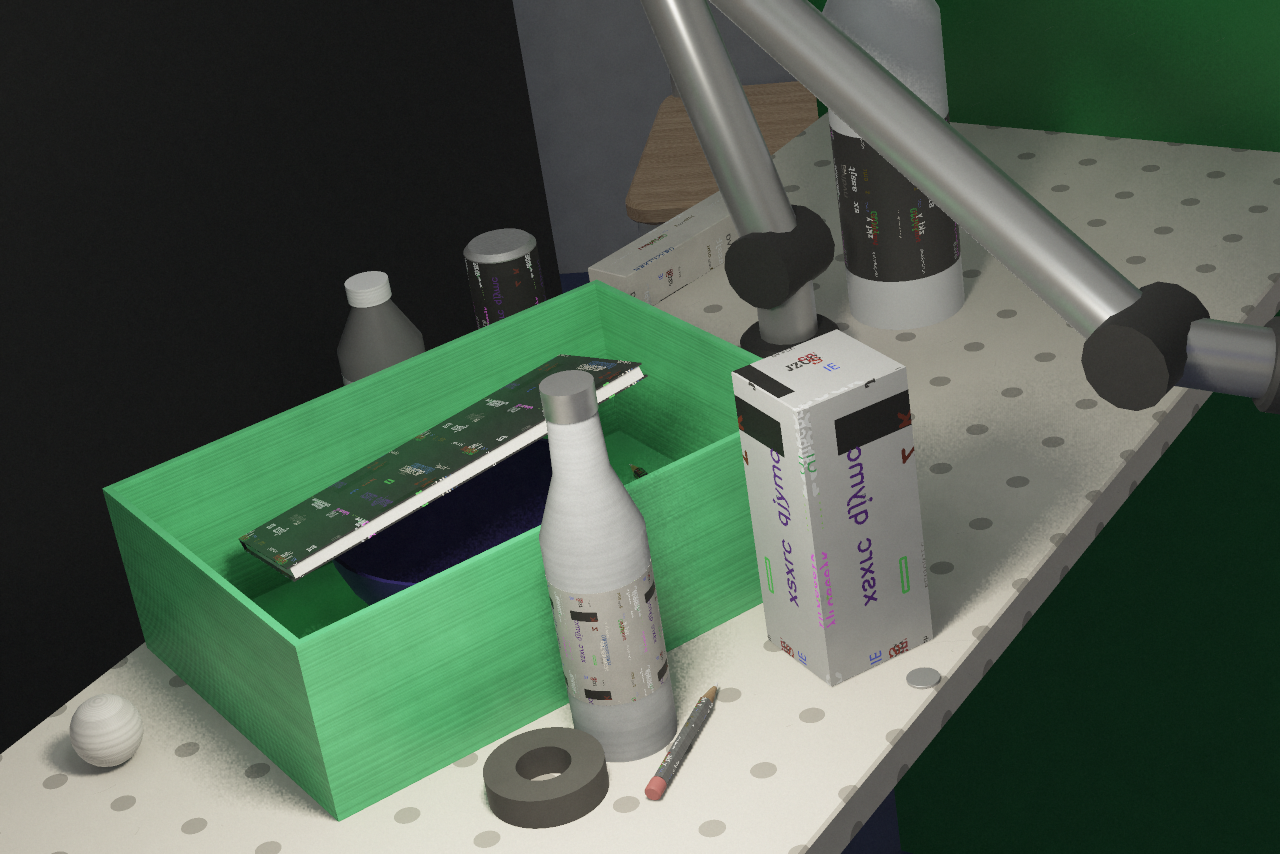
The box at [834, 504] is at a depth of 1.38 m.
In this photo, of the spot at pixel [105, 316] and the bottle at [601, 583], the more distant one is the spot at pixel [105, 316].
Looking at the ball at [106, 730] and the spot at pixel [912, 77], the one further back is the spot at pixel [912, 77].
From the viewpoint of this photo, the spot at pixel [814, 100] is 3.41 m away.
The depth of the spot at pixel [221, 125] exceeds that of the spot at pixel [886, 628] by 0.66 m.
